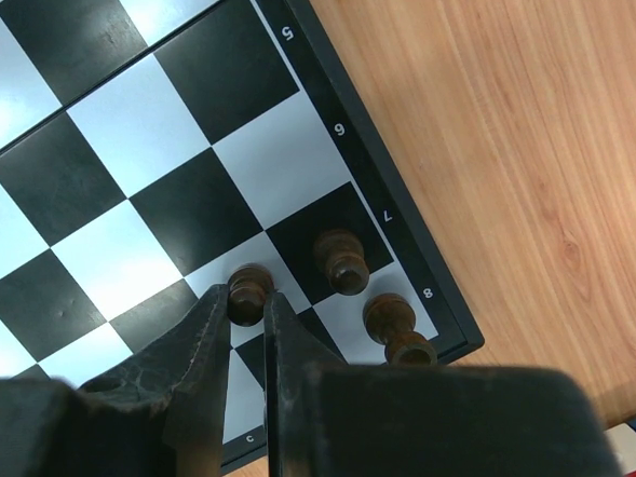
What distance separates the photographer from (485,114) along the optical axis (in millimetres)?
163

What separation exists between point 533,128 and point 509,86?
1.7 centimetres

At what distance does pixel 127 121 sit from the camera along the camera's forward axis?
134mm

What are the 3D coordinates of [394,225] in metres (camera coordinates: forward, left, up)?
(0.154, -0.024, 0.004)

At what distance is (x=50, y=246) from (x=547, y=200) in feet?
0.568

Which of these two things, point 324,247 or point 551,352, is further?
point 551,352

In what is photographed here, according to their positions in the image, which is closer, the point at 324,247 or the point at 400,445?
the point at 400,445

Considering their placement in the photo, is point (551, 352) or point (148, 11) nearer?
point (148, 11)

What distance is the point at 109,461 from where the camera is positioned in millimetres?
46

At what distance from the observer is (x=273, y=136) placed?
0.141m

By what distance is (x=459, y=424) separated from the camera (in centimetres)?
3.3

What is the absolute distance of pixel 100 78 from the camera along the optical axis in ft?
0.426

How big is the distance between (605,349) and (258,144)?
6.34 inches

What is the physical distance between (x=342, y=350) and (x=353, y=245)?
0.043 metres

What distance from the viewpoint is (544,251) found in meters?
0.181

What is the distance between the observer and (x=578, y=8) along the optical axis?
0.515 feet

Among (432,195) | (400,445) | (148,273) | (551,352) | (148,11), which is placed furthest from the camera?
(551,352)

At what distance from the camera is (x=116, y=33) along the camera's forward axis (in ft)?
0.417

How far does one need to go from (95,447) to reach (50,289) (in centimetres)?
12.4

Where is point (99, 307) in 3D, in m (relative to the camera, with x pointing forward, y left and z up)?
(0.150, 0.074, -0.023)

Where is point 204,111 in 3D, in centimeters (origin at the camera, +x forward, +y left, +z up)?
(13.7, 3.4, 3.8)

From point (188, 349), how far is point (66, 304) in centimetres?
8.4

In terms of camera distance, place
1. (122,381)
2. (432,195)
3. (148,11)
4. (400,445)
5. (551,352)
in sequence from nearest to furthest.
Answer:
(400,445) → (122,381) → (148,11) → (432,195) → (551,352)
